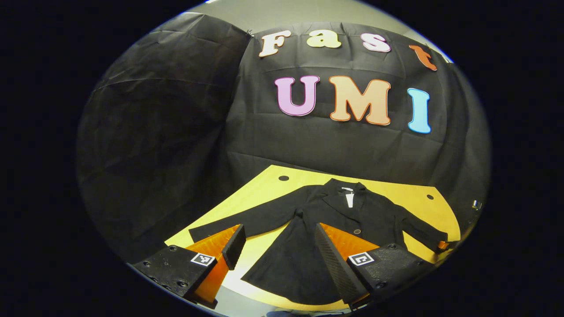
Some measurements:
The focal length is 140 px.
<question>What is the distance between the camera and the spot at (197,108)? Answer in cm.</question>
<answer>64.5</answer>
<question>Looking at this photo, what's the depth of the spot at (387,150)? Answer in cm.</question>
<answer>59.6</answer>
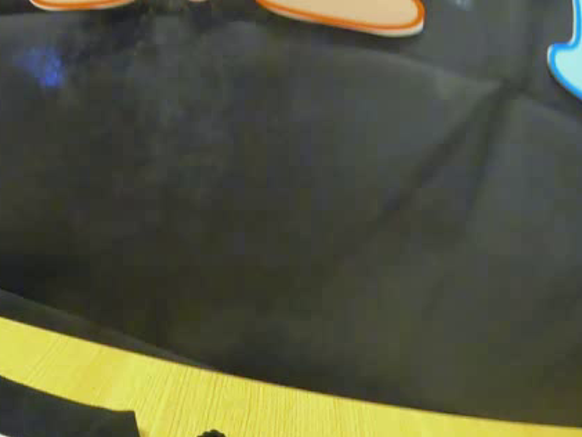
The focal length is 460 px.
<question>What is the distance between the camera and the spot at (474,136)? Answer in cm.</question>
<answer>37.4</answer>
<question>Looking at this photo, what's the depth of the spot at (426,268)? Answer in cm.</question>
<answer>39.3</answer>
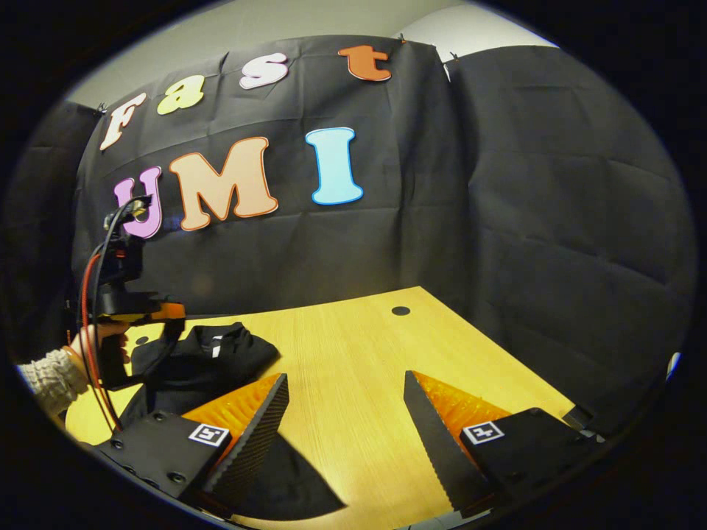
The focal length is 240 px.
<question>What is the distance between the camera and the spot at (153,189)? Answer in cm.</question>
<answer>60.4</answer>
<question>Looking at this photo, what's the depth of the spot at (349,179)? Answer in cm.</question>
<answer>74.3</answer>
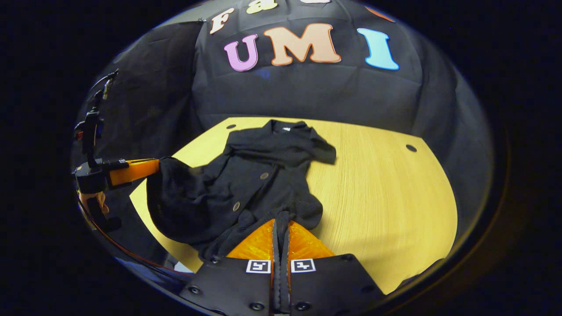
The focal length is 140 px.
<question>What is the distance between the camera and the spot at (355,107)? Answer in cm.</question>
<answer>54.9</answer>
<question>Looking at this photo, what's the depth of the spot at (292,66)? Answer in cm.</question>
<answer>54.5</answer>
